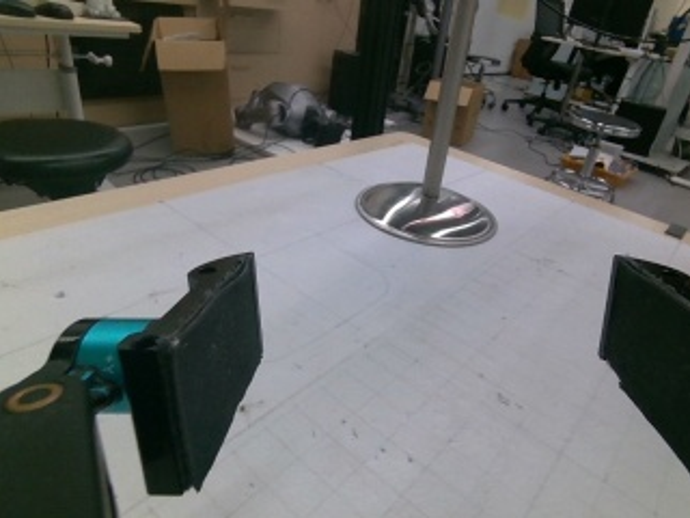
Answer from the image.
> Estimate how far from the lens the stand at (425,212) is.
46.6 cm
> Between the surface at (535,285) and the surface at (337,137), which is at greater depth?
The surface at (337,137)
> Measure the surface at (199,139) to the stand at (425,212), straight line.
205.7 cm
